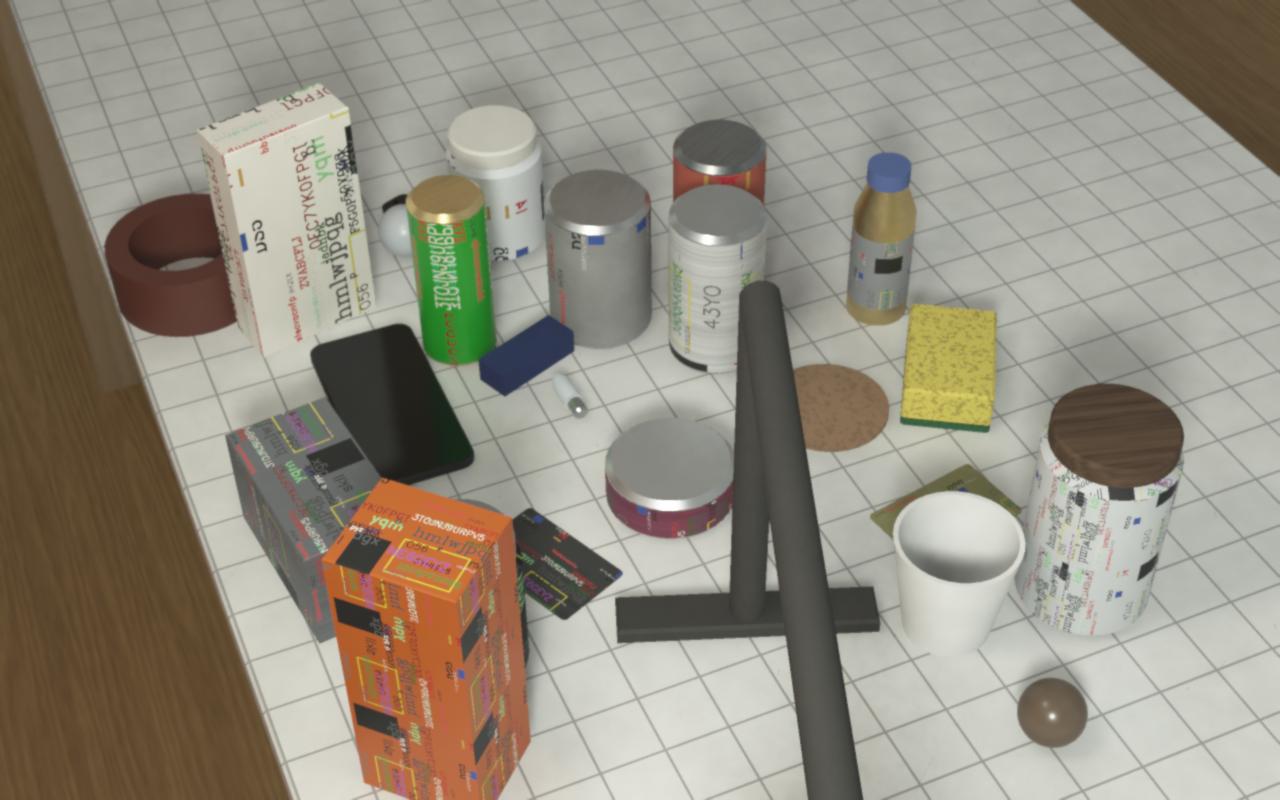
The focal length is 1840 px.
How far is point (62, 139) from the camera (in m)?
1.520
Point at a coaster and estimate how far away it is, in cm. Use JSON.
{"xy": [839, 407], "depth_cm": 126.4}
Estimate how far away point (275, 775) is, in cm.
187.9
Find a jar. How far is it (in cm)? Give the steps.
Position in the image: (1099, 508)
Opposite edges: (1075, 633), (1125, 385)
Apparent size = sqrt((1125 - 1075)**2 + (633 - 385)**2) = 253 px
True size ~ 15.5 cm
Distance from the camera = focal length * true size / apparent size = 1840 * 15.5 / 253 = 112.7 cm
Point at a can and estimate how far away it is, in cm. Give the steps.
Position in the image: (712, 272)
Opposite edges: (718, 185), (718, 373)
Apparent size = 373 - 185 = 188 px
True size ~ 13.3 cm
Distance from the camera = focal length * true size / apparent size = 1840 * 13.3 / 188 = 130.2 cm
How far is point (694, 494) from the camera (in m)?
1.160
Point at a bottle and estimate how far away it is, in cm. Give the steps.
Position in the image: (882, 242)
Opposite edges: (851, 235), (913, 242)
Apparent size = sqrt((913 - 851)**2 + (242 - 235)**2) = 62 px
True size ~ 4.4 cm
Distance from the camera = focal length * true size / apparent size = 1840 * 4.4 / 62 = 130.6 cm
